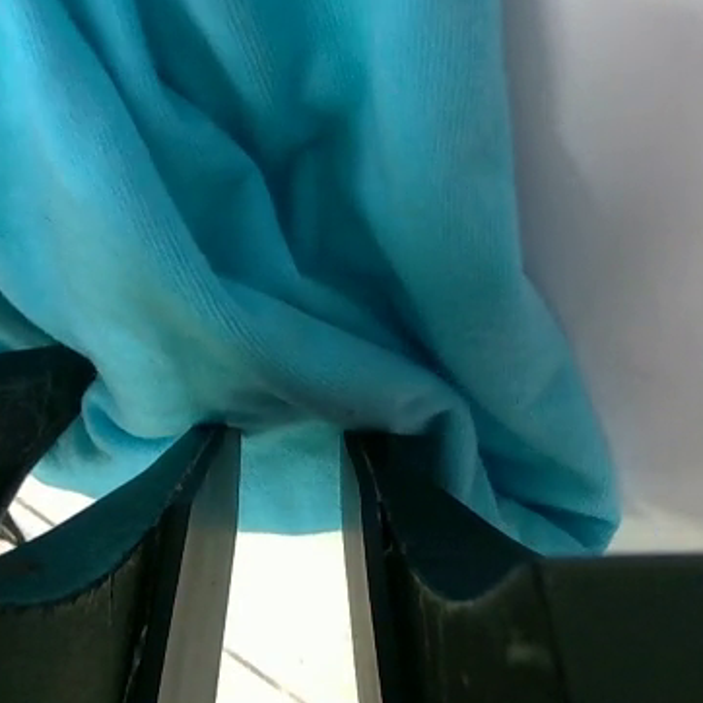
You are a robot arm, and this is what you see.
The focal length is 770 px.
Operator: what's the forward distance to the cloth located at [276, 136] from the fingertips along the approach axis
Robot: 0.6 inches
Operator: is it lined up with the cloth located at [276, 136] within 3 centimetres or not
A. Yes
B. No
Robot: B
